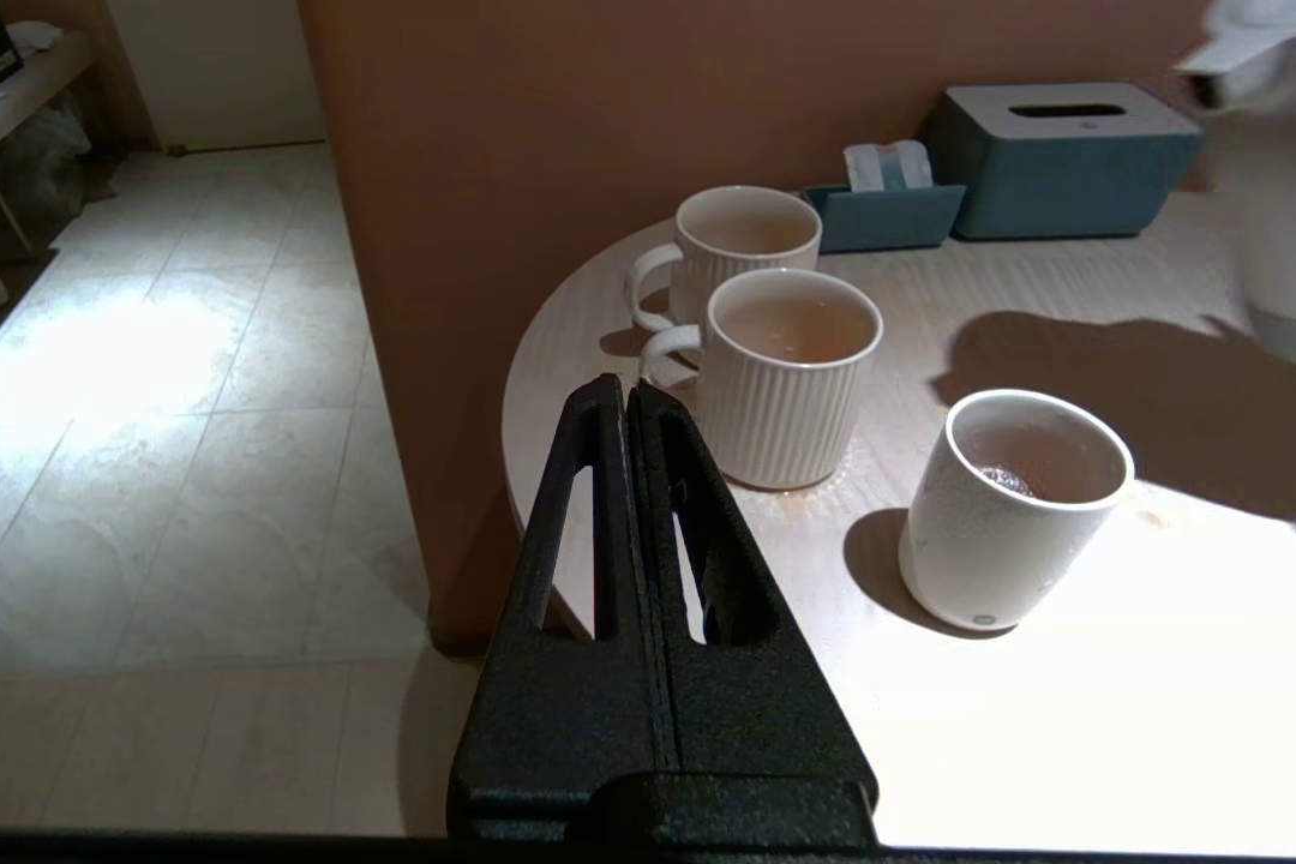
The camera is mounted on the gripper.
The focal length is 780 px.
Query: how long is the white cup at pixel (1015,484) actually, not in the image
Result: 4.6in
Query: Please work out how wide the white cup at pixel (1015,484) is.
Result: 2.9in
